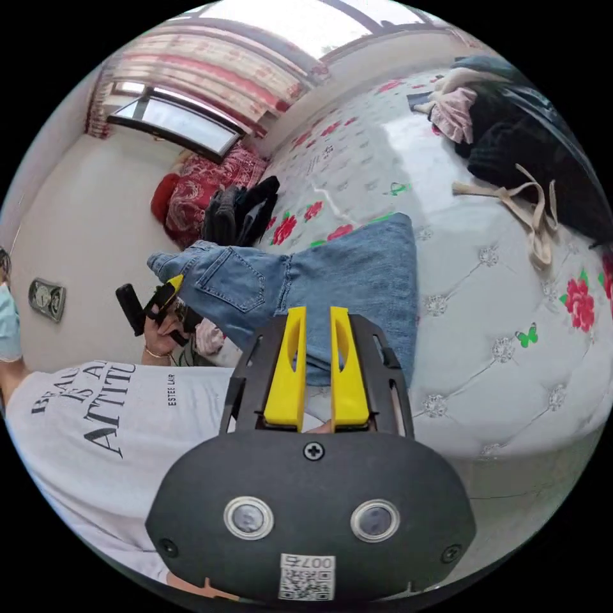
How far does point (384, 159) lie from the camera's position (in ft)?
1.32

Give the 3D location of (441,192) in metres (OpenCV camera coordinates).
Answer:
(0.281, -0.251, 0.261)

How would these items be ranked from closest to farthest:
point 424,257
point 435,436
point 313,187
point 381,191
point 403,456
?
point 403,456, point 435,436, point 424,257, point 381,191, point 313,187

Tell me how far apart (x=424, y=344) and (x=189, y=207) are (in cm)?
168.8

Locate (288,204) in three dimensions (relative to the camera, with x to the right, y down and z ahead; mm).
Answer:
(-95, -520, 773)

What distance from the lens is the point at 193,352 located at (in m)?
1.40

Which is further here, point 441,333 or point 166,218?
point 166,218

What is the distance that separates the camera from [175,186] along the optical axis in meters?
1.09

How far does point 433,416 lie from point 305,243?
21.96 inches

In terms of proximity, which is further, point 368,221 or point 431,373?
point 368,221

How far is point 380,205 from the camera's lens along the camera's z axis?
0.38m

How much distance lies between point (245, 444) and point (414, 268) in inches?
12.76

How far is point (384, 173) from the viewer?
1.282ft

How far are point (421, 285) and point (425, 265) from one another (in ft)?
0.13

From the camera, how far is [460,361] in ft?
0.63

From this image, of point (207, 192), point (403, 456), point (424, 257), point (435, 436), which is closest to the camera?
point (403, 456)

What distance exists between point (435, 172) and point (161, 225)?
7.183 ft

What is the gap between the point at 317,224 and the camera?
1.786 feet

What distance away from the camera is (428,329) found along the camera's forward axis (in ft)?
0.79

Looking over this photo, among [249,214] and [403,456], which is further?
[249,214]

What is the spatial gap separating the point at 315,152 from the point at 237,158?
1.13 meters

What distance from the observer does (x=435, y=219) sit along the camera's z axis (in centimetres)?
26.7

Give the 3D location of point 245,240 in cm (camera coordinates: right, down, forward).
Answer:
(-35.0, -40.3, 92.3)
